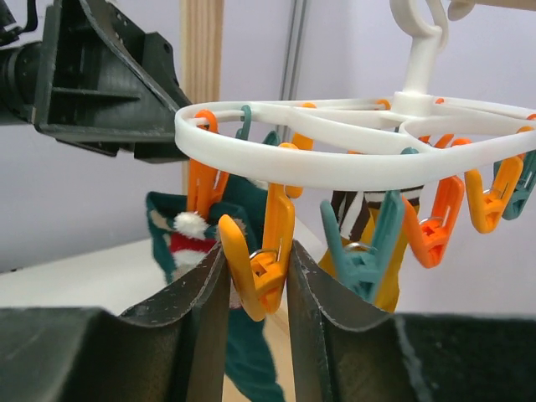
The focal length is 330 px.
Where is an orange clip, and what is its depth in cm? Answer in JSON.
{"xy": [205, 186], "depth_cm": 17.8}
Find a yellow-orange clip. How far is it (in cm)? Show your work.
Location: (260, 272)
Edge pixels: (227, 264), (291, 243)
Apparent size = √((291 - 227)² + (264 - 243)²) = 67 px
Real size ≈ 2.7 cm
Depth = focal length × real size / apparent size = 330 × 2.7 / 67 = 13.3 cm
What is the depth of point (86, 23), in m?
0.188
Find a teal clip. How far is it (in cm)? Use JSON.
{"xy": [525, 184], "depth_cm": 22.5}
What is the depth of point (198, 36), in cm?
36.3
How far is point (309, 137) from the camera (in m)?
0.184
